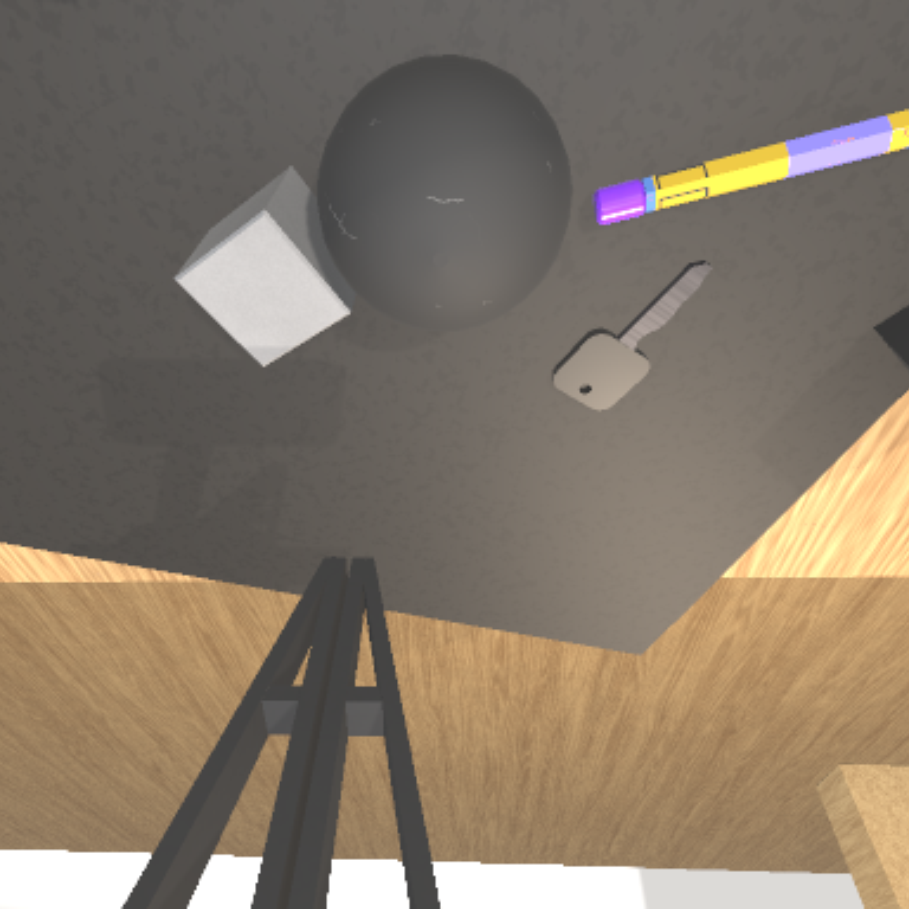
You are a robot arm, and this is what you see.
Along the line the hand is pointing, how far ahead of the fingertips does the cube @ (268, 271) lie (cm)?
8.9 cm
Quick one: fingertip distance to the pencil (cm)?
15.1 cm
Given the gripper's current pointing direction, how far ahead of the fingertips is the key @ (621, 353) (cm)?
12.2 cm
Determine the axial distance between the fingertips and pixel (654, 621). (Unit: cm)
15.8 cm
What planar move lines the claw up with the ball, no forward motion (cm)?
1.3 cm to the right; 3.8 cm up
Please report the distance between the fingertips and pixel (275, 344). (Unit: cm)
9.9 cm
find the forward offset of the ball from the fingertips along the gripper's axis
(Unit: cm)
6.0 cm
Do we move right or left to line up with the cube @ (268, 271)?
left
